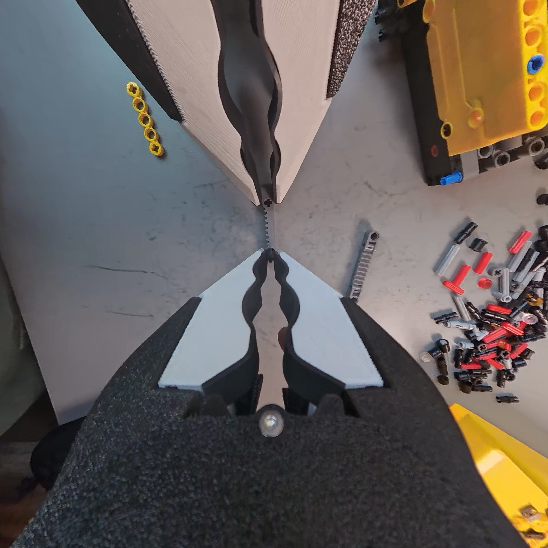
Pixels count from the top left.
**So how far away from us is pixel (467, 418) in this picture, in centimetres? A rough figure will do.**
18

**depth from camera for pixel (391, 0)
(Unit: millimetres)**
114

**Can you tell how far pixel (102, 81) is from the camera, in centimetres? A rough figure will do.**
14

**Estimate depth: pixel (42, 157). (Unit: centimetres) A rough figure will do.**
15

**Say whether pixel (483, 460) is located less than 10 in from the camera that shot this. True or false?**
True

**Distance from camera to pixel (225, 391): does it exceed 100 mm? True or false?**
False

